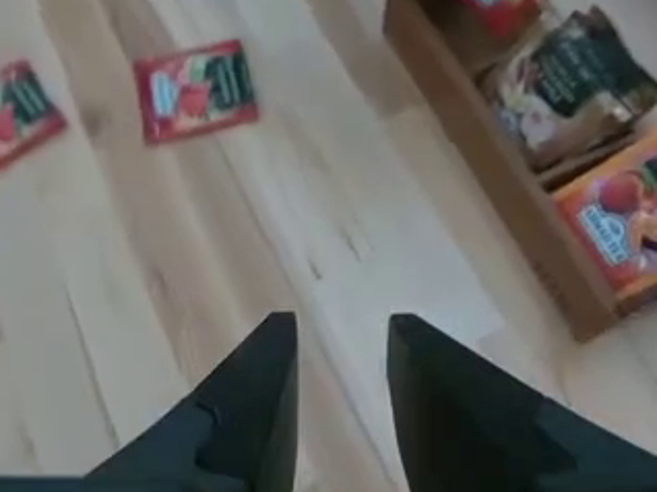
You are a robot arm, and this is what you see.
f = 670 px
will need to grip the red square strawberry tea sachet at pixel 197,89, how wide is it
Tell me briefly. Just about 0.07 m.
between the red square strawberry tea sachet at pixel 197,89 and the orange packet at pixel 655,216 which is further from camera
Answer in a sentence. The red square strawberry tea sachet is further away.
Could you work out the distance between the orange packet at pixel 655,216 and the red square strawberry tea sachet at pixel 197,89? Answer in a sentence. That's roughly 0.28 m.
